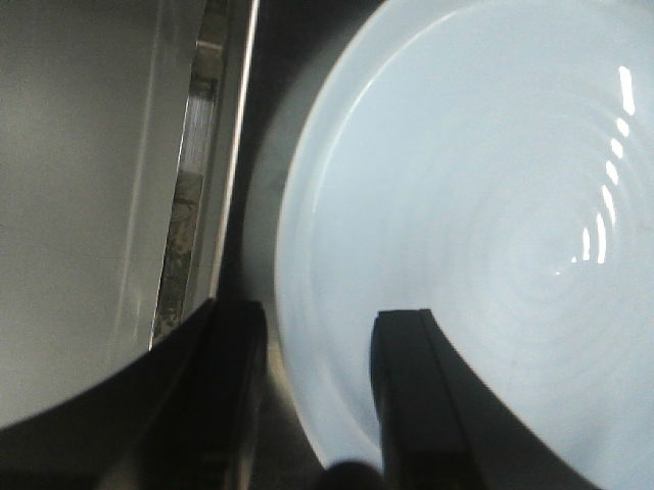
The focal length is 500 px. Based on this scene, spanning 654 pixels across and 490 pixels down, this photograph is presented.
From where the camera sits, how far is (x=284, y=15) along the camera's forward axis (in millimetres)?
132

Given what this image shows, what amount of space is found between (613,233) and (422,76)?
8.5 cm

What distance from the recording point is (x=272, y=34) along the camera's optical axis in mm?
131

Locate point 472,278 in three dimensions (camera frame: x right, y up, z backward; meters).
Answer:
(0.047, -0.016, -0.150)

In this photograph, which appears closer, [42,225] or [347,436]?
[347,436]

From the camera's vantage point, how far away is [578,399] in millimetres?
166

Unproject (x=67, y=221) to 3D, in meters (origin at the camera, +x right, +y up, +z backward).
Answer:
(-0.413, 0.003, -0.852)

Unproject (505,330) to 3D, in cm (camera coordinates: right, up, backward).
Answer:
(5.8, -3.3, -15.5)

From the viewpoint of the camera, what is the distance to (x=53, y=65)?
818 mm

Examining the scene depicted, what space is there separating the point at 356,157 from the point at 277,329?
0.05 meters

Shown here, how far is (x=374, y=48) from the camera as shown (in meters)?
0.13

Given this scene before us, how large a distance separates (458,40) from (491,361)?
0.10m

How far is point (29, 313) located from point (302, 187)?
2.860 feet

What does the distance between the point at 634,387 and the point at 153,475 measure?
0.557 ft

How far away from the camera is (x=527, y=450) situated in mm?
69

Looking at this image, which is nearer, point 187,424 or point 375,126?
point 187,424

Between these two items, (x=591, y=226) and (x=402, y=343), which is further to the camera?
(x=591, y=226)

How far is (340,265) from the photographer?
0.14 meters

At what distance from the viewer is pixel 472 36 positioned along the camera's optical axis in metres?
0.14

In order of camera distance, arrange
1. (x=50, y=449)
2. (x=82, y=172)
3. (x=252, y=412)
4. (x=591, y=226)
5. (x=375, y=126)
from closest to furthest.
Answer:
(x=50, y=449)
(x=252, y=412)
(x=375, y=126)
(x=591, y=226)
(x=82, y=172)

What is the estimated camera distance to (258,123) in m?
0.13

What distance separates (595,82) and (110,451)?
165mm

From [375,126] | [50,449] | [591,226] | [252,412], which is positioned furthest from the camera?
[591,226]
